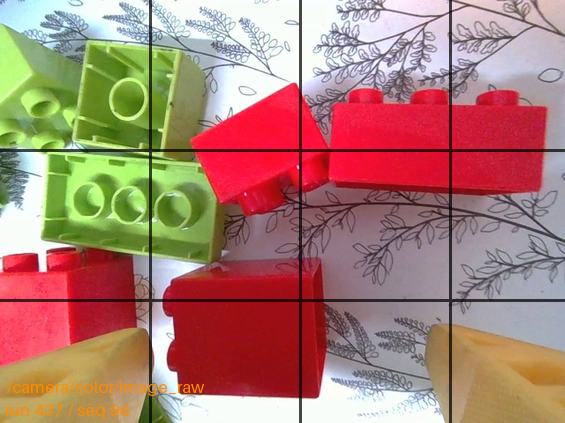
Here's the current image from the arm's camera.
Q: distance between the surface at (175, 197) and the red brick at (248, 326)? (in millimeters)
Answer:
51 mm
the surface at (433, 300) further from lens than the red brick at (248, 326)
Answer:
yes
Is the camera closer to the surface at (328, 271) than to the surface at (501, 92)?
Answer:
no
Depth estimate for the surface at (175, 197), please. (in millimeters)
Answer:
115 mm
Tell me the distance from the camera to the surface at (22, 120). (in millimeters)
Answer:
109 mm
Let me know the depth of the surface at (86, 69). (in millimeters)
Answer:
104 mm
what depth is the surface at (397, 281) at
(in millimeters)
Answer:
112 mm
